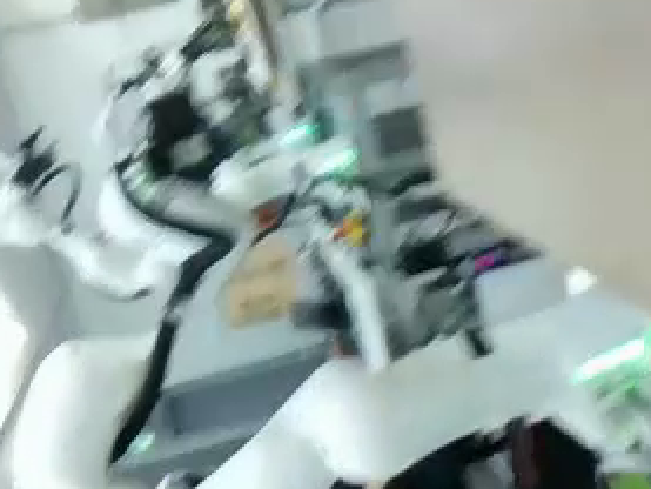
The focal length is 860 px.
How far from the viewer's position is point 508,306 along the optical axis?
2504 mm

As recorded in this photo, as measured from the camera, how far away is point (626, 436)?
911 millimetres

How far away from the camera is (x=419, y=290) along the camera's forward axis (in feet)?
9.139

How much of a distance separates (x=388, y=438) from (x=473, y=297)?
6.348 ft

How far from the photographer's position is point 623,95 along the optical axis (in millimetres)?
557

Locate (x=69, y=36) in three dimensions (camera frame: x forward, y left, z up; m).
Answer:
(6.059, 1.884, 1.564)

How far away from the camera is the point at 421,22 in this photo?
991mm

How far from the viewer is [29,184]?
2.927 ft

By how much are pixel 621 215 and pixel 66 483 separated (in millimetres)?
655

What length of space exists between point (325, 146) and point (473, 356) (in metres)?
1.691

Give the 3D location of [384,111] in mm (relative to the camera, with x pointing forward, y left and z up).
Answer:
(2636, -185, 412)

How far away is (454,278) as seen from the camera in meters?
2.705

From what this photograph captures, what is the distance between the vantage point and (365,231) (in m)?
2.526

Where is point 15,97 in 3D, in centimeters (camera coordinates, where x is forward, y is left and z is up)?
(609.9, 231.7, 112.3)

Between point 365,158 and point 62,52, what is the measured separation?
4.328 metres

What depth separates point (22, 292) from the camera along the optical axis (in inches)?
210.05
